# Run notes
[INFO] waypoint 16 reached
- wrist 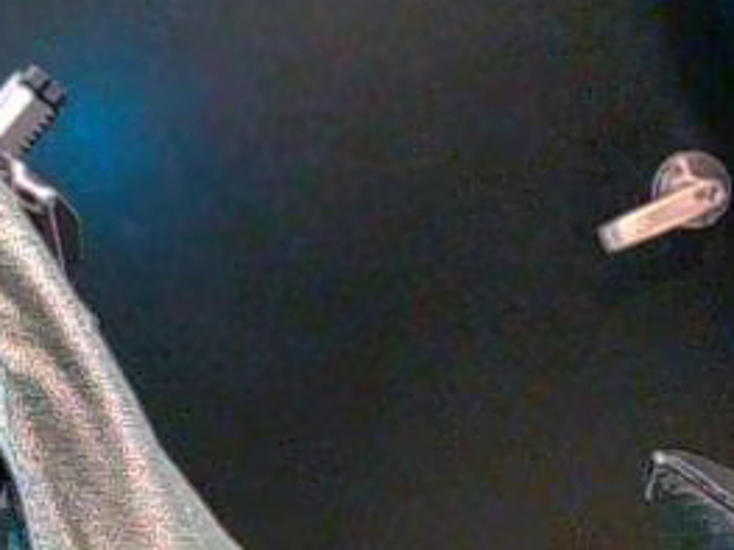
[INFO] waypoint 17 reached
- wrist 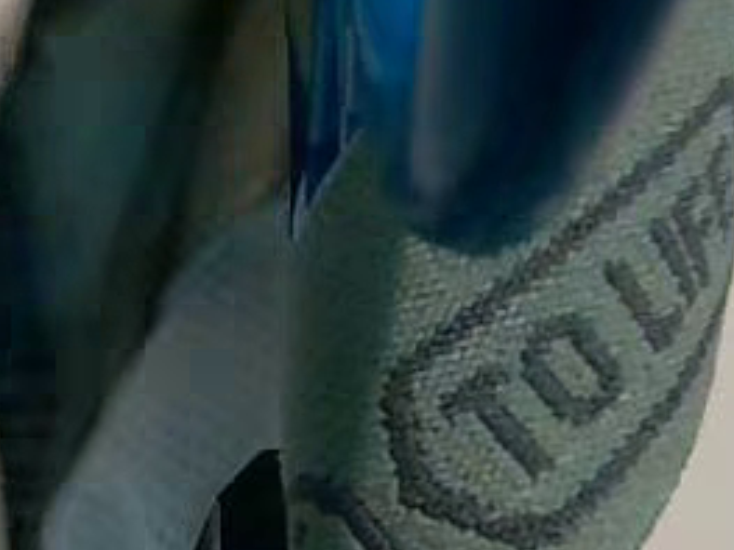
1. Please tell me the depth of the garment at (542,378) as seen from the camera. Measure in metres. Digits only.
0.069
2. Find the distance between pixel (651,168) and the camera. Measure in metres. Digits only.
0.069
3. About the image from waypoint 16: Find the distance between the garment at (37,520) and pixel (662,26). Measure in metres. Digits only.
0.884
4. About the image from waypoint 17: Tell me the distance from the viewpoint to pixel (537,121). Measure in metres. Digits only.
0.066
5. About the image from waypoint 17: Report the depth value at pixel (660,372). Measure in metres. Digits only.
0.075
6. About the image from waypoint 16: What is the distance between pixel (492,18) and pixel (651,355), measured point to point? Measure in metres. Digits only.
0.301
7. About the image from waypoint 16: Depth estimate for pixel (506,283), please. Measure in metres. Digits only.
0.931
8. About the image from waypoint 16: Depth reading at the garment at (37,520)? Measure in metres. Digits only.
0.110
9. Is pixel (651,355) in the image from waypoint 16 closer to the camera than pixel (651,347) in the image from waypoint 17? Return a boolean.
false
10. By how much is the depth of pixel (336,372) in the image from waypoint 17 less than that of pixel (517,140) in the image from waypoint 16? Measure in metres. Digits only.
0.857
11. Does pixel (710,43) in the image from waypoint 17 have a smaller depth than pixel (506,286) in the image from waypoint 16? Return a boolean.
true
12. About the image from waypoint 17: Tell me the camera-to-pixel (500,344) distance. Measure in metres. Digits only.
0.067
